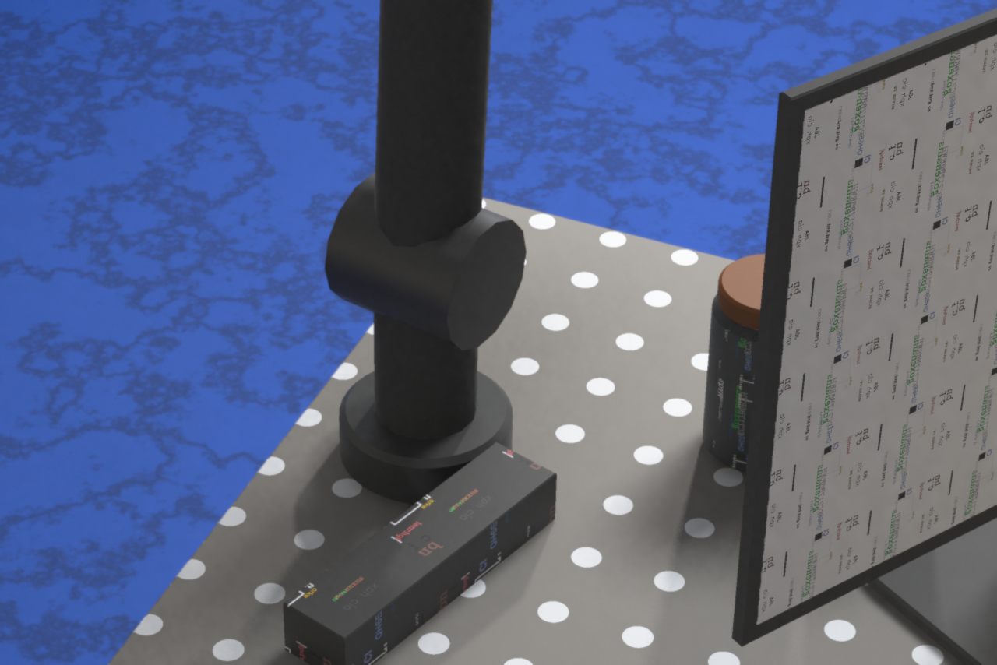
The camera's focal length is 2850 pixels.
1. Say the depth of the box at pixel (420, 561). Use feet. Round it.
Approximately 5 feet
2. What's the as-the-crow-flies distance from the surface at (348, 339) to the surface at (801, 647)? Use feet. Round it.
Approximately 5 feet
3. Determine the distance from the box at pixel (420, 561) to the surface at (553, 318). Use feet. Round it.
Approximately 1 foot
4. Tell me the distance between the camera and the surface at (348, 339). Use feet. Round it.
Approximately 10 feet
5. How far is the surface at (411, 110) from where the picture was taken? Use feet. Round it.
Approximately 5 feet
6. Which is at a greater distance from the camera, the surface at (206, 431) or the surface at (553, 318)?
The surface at (206, 431)
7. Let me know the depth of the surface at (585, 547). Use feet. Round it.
Approximately 5 feet
